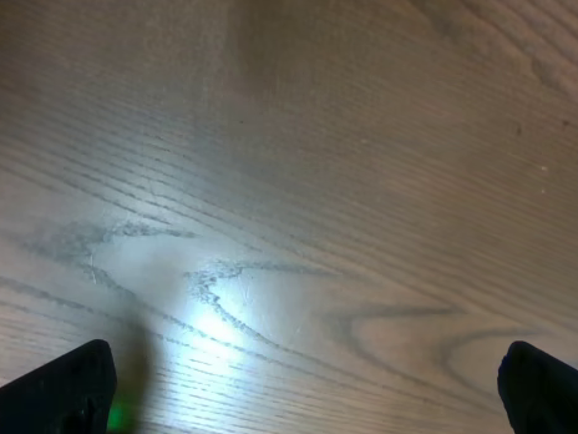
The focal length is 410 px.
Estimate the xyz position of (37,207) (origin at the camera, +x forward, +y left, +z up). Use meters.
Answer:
(0.265, 0.161, 0.006)

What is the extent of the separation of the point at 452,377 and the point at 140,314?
0.874ft

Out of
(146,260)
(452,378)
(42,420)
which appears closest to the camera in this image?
(42,420)

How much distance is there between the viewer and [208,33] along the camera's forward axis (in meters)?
0.246

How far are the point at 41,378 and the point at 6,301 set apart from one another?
25.5 centimetres

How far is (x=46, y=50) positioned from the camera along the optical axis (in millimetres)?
239

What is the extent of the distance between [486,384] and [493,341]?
0.046m

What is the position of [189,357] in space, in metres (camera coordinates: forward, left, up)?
(0.310, 0.075, -0.107)

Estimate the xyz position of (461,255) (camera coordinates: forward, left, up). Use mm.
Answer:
(312, -136, -30)

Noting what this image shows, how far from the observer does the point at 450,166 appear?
0.289 metres

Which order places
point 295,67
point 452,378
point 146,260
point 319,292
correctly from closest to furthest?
point 295,67, point 146,260, point 319,292, point 452,378

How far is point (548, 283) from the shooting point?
1.082ft

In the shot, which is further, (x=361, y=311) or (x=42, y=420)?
(x=361, y=311)

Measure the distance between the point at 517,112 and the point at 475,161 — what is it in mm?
45

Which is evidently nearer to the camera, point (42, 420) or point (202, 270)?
point (42, 420)

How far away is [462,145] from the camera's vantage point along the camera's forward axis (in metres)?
0.285

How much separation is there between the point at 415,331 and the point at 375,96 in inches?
7.48

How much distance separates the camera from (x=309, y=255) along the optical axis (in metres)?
0.297

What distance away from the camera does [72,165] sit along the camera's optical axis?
0.851 feet

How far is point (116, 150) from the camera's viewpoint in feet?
0.852

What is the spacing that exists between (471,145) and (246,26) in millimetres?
174

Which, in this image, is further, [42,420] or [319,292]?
[319,292]

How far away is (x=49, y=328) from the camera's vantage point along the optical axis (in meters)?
0.290
